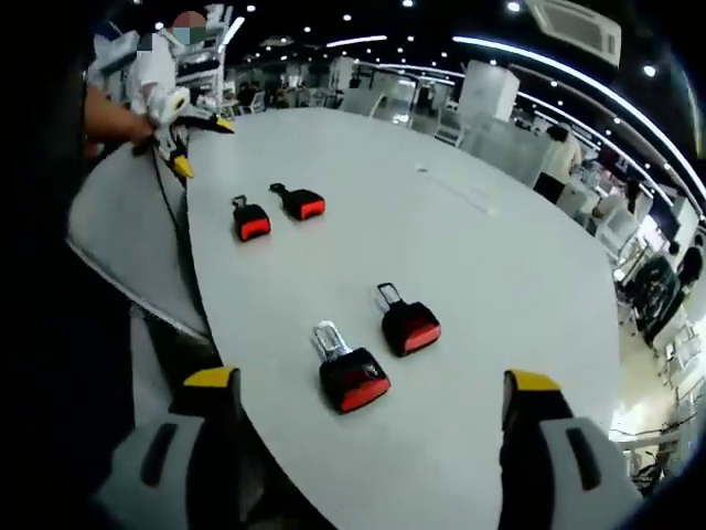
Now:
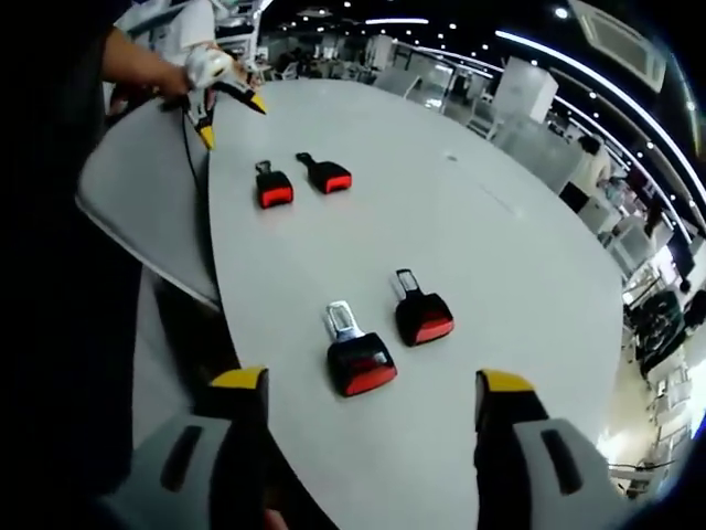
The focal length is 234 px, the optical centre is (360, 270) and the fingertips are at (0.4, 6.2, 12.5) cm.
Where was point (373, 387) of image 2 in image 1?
[368, 400]
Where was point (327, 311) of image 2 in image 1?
[314, 333]
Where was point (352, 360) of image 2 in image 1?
[344, 377]
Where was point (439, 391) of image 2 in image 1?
[435, 394]
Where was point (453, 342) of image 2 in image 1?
[444, 347]
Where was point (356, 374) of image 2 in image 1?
[349, 390]
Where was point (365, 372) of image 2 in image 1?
[358, 387]
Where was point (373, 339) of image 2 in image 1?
[362, 354]
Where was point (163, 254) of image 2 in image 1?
[154, 291]
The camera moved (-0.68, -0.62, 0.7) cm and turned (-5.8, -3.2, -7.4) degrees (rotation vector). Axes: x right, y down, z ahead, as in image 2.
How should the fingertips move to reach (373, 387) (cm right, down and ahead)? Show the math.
In image 1: (368, 400)
Lens distortion: too large to triangulate
Depth ≈ 18.2 cm
Right of the camera ≈ 1.1 cm
Down from the camera ≈ 10.0 cm
From the fingertips = (right, down, depth) − fingertips = (1.1, 10.0, 18.2) − (0.4, 6.2, 12.5) = (0.7, 3.8, 5.7) cm
Is that point where the fingertips would close? no
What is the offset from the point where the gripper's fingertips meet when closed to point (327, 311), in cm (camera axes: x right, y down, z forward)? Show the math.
In image 1: (314, 333)
Lens distortion: small
With the camera's turn undone = (314, 333) rotated by (5.8, 3.2, 7.4) degrees = (322, 302)
Disparity in y = 302 − 311 = -9 px, too small to triangulate
Depth ≈ 23.0 cm
Right of the camera ≈ -3.4 cm
Down from the camera ≈ 4.2 cm
From the fingertips = (right, down, depth) − fingertips = (-3.4, 4.2, 23.0) − (0.4, 6.2, 12.5) = (-3.8, -2.0, 10.5) cm
Is that point where the fingertips would close? no
